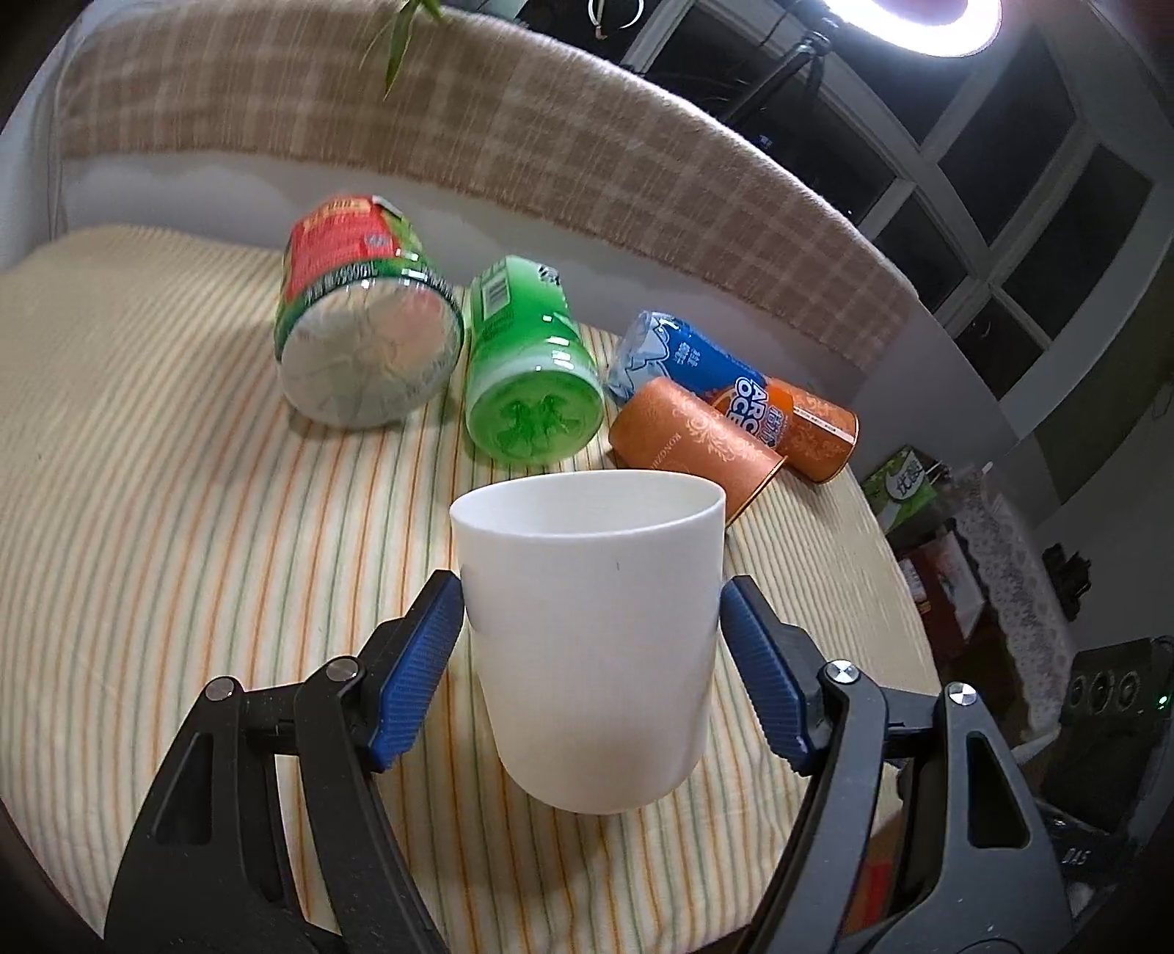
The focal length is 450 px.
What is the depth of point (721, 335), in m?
0.428
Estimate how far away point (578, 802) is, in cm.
10.0
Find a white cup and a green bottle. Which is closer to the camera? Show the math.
White cup: pixel (588, 574), depth ~ 8.7 cm
Green bottle: pixel (536, 395), depth ~ 19.4 cm
Comparison: 8.7 < 19.4
Closer: white cup
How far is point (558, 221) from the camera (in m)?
0.312
